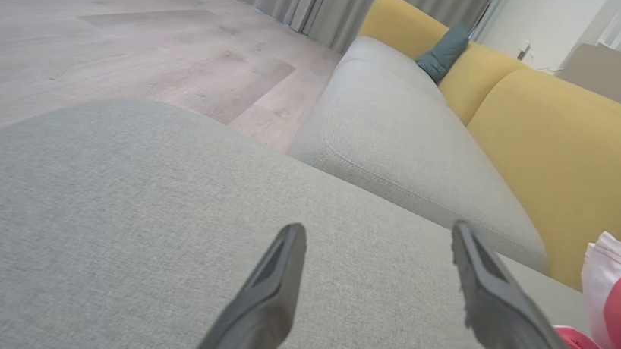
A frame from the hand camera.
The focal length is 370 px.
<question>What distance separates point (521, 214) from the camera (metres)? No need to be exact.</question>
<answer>Approx. 0.77 m.</answer>
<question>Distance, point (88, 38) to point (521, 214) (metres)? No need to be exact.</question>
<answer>Approx. 1.54 m.</answer>
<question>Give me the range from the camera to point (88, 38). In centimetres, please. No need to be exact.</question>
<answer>Approx. 147 cm.</answer>
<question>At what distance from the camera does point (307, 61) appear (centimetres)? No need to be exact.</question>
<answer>Approx. 275 cm.</answer>
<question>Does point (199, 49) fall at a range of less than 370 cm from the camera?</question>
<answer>Yes.</answer>
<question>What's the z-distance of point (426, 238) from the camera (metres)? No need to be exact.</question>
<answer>Approx. 0.43 m.</answer>
